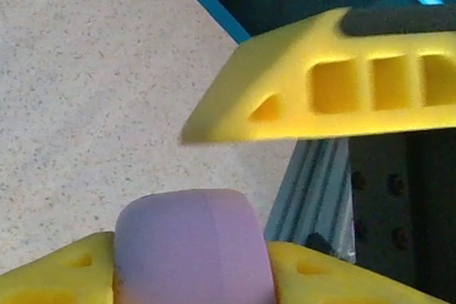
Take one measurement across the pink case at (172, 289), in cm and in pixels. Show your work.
Physical size ≈ 2.5 cm
Opposite edges: (115, 290), (274, 289)
Size in pixels = sqrt((274 - 115)^2 + (290 - 289)^2) = 159 px
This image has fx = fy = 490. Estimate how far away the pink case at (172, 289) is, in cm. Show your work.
Depth = focal length * physical size / size in pixels = 490 * 2.5 / 159 = 7.7 cm
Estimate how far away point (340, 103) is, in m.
0.10
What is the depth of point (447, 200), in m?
0.13
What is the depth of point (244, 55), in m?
0.11
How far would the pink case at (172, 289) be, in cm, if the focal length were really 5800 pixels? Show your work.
Depth = focal length * physical size / size in pixels = 5800 * 2.5 / 159 = 91.2 cm
